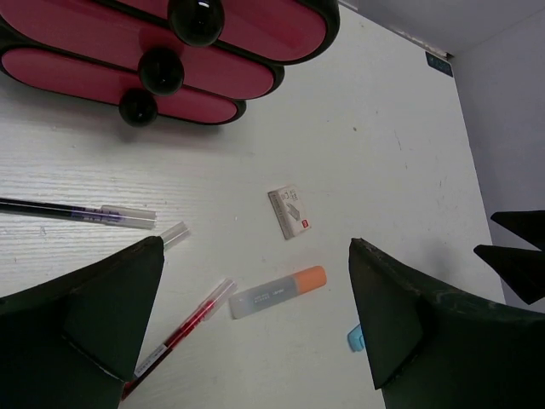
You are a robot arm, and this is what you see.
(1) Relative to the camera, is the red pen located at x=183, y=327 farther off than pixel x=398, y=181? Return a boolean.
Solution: false
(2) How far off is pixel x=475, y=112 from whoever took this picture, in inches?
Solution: Somewhere near 29.6 in.
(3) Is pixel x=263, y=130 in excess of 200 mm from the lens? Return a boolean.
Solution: true
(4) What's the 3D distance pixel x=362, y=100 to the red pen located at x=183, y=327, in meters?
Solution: I'd say 0.418 m.
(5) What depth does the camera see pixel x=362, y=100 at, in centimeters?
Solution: It's roughly 51.9 cm from the lens.
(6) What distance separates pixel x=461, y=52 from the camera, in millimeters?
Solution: Roughly 764 mm from the viewpoint.
